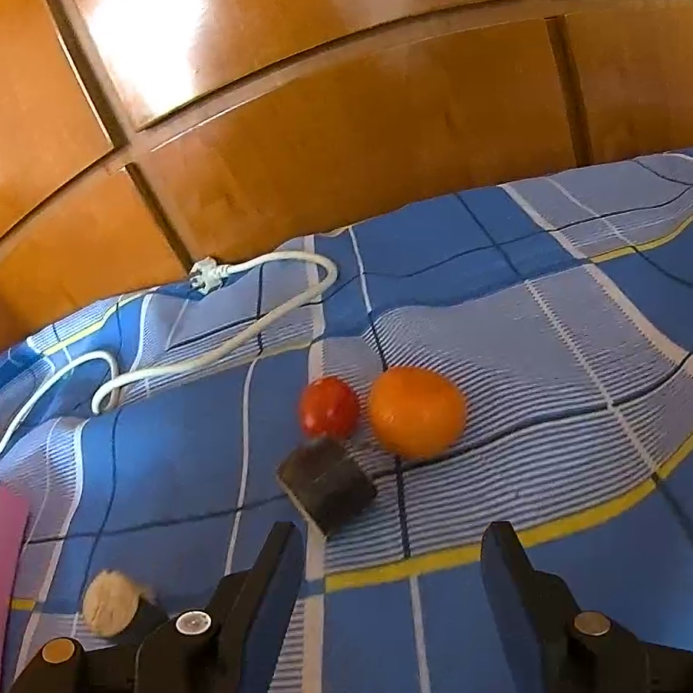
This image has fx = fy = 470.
Find the true width of the orange fruit at x=416, y=408.
Options: 2 cm | 7 cm | 1 cm | 4 cm
4 cm
What's the z-distance of the small red tomato at x=326, y=401 from the camera?
Options: 12 cm | 21 cm | 37 cm | 7 cm
21 cm
Can you tell how far the orange fruit at x=416, y=408 is from the camera?
Options: 27 cm | 18 cm
18 cm
What distance separates the orange fruit at x=416, y=408 from the small red tomato at x=326, y=401?
Options: 5 cm | 2 cm
5 cm
